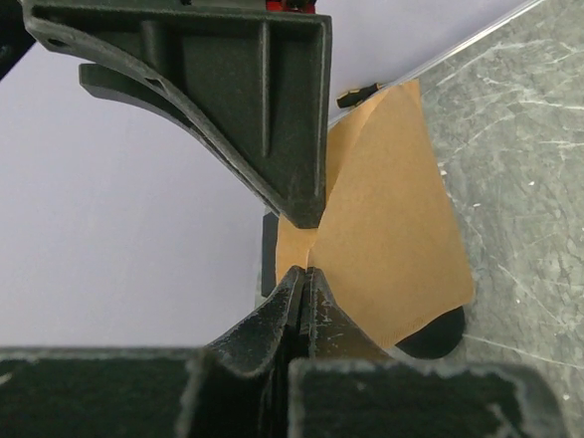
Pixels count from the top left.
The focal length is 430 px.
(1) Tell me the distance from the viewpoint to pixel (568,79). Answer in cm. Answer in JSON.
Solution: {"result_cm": 47.5}
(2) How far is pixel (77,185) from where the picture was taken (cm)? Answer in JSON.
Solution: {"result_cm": 63.7}
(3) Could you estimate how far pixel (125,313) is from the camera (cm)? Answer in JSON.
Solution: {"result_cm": 62.4}
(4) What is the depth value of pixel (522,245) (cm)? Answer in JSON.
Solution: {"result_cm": 44.6}
